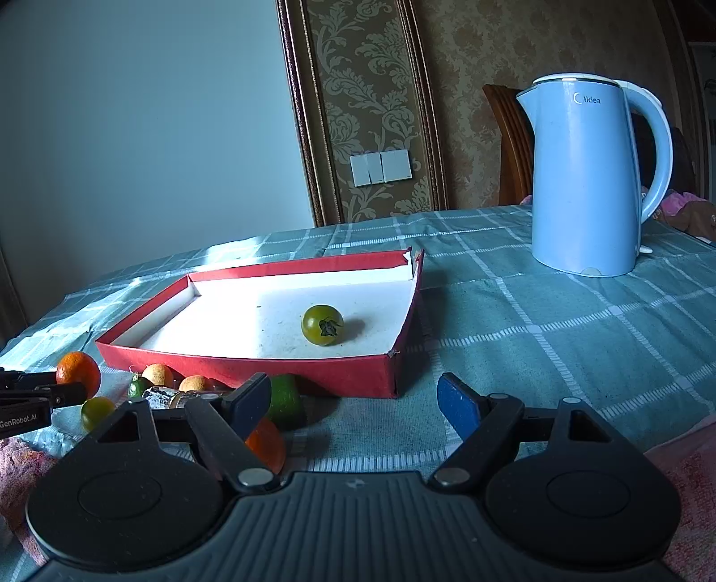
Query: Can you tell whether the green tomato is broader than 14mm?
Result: Yep.
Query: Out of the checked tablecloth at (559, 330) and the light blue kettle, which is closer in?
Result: The checked tablecloth.
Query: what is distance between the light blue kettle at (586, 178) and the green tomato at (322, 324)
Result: 316mm.
